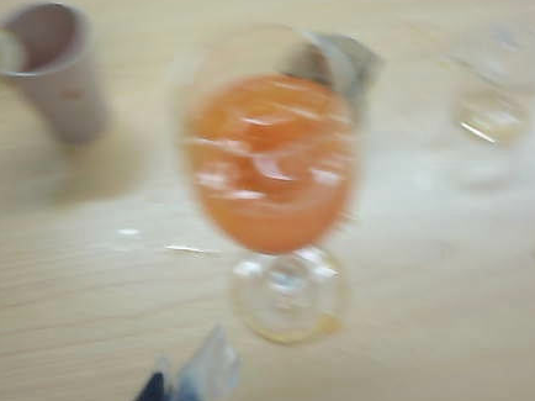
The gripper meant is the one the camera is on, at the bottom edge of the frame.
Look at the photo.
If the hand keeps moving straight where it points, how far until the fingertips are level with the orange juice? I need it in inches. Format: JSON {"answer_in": 5.6}
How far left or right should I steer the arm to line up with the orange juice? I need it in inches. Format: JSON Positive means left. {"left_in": -1.0}
